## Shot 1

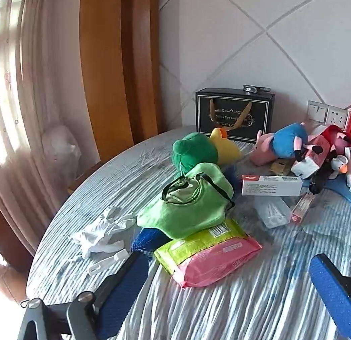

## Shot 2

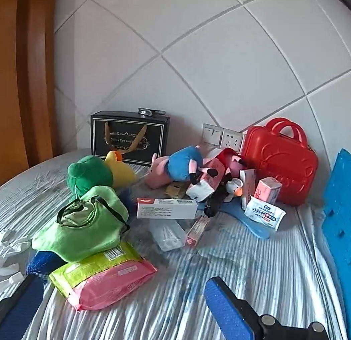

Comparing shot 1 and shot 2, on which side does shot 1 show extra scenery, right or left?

left

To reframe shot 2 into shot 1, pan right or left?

left

